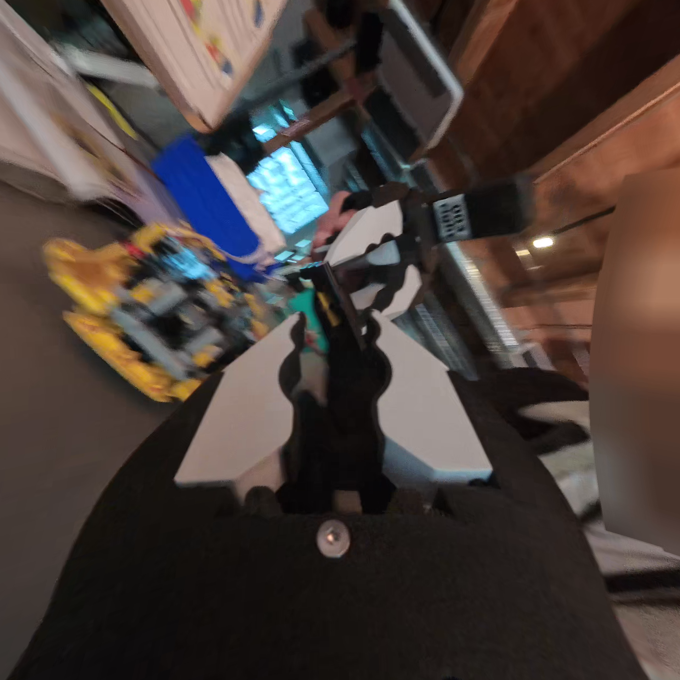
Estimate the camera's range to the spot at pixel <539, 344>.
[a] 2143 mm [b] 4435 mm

b

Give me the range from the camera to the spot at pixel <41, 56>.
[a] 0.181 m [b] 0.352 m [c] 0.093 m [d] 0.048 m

b

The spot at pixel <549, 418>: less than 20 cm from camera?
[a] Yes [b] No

b

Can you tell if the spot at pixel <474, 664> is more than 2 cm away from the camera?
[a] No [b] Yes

b

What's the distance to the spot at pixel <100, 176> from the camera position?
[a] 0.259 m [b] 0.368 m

a

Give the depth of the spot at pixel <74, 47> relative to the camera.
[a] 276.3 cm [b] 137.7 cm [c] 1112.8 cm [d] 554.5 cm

a

